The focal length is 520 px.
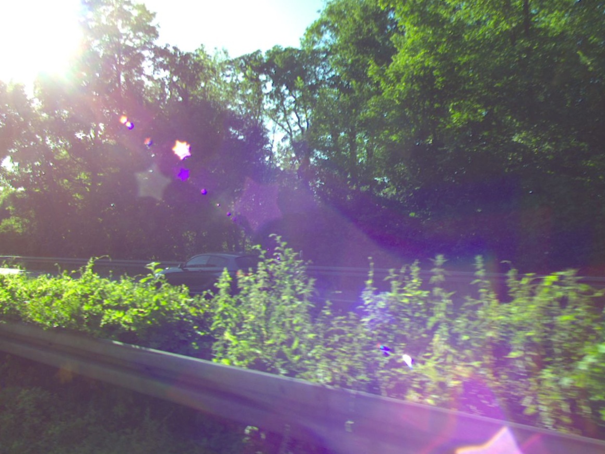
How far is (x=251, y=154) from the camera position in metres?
26.3

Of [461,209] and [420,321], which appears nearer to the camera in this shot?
[420,321]

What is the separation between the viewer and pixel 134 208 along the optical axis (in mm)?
29560

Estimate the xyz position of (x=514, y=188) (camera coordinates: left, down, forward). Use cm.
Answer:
(-659, -117, 1712)

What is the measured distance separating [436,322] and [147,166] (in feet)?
58.2

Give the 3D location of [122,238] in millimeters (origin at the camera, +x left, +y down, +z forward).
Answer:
(9737, 599, 27356)

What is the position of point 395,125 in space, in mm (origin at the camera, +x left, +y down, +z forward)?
(-3230, -3497, 18907)

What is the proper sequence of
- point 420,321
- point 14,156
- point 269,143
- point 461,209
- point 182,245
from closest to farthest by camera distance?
1. point 420,321
2. point 461,209
3. point 269,143
4. point 182,245
5. point 14,156

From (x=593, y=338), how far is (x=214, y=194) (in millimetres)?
17368

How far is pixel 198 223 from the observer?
25.1m

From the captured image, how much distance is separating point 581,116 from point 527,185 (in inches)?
108

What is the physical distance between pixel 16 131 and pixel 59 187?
24.4 feet

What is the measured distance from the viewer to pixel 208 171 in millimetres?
25352

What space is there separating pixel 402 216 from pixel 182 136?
11.5 metres

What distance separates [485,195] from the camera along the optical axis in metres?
17.9

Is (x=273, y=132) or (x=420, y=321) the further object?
(x=273, y=132)

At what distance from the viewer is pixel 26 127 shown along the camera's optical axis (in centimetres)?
2960

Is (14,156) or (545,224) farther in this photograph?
(14,156)

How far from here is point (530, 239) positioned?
54.9ft

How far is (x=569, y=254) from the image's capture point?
16.3m

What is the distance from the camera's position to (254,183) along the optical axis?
23245 millimetres

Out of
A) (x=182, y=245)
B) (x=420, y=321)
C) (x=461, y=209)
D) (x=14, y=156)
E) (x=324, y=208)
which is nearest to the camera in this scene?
(x=420, y=321)

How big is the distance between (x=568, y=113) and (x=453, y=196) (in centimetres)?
401
